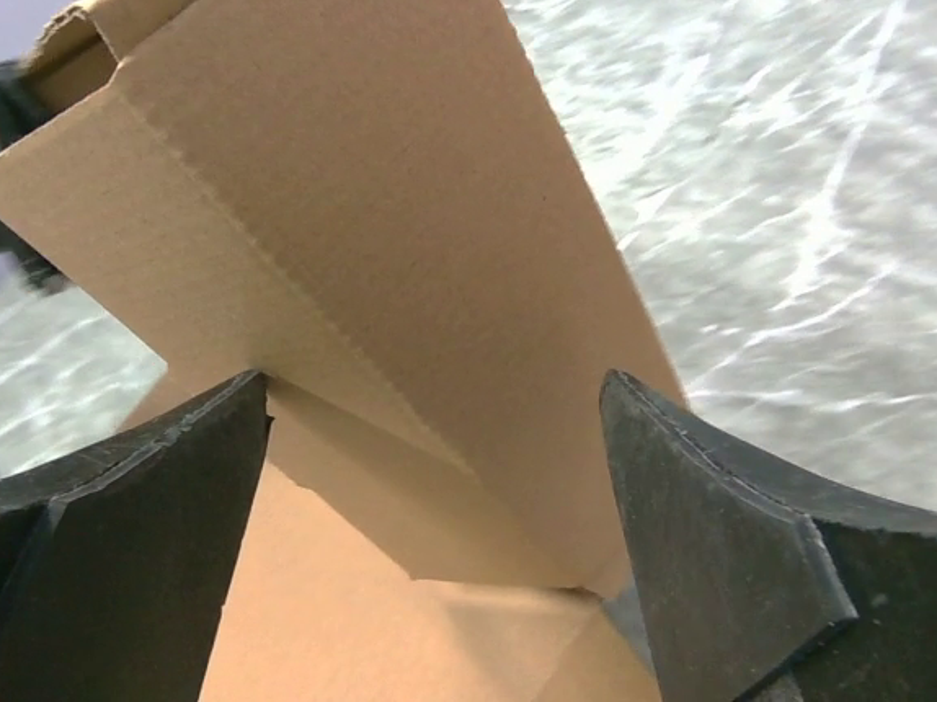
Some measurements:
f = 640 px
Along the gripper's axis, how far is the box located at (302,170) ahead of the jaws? 0.4 in.
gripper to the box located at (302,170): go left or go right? Left.
